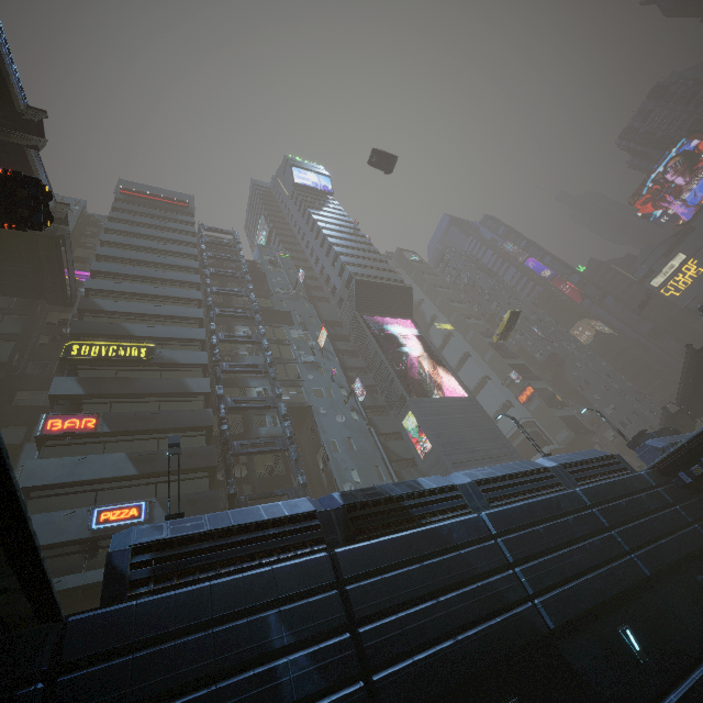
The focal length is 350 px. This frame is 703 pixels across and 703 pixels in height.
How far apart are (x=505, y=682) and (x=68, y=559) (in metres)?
17.8

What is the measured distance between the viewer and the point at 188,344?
28.4 metres

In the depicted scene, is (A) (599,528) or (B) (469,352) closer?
(A) (599,528)

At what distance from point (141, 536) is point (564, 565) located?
44.4 feet

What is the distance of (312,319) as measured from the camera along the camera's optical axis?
1699 inches

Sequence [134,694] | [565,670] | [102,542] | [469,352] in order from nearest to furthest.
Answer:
1. [134,694]
2. [565,670]
3. [102,542]
4. [469,352]

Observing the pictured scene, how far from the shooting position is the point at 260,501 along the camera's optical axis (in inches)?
919

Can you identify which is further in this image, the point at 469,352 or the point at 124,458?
the point at 469,352

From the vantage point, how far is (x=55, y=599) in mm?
6672

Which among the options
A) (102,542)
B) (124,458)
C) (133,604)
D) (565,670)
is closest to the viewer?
(133,604)

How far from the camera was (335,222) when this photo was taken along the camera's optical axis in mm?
60906

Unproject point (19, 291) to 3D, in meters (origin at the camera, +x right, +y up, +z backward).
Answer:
(-25.17, 4.53, -26.62)

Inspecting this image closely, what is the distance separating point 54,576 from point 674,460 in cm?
3012

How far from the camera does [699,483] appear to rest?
17906 mm

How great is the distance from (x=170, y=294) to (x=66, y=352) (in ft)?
34.5

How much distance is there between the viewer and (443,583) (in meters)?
10.3

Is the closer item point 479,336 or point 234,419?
point 234,419

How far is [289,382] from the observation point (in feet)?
108

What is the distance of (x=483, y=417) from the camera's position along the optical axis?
3666 cm

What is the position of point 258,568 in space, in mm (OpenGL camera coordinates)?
(-2467, -5767, -9344)

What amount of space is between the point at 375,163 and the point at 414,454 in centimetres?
3181

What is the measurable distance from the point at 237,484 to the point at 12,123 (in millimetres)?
24482

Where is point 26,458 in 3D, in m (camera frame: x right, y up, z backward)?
(-18.97, -6.26, -20.55)
